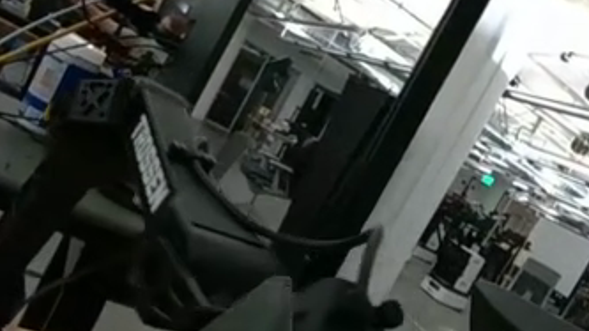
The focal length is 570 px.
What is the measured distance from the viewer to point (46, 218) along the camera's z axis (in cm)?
55.4

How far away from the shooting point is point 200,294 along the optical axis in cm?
27.6

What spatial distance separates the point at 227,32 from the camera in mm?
924

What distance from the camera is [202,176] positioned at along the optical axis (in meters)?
0.366

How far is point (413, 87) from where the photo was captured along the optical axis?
2.311 ft

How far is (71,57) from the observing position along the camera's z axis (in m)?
1.203

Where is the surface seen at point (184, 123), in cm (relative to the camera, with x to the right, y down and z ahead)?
(-7.8, -3.0, 42.5)

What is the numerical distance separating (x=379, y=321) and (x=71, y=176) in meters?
0.359

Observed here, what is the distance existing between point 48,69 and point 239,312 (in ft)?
4.079

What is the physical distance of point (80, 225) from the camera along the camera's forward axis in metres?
0.950

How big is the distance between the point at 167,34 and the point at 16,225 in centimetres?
71.4

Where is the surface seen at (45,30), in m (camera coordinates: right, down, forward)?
(-0.491, -0.264, 1.193)

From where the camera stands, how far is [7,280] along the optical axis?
23.38 inches

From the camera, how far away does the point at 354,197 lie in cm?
71.7

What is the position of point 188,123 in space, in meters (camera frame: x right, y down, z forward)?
(-0.076, -0.030, 0.429)
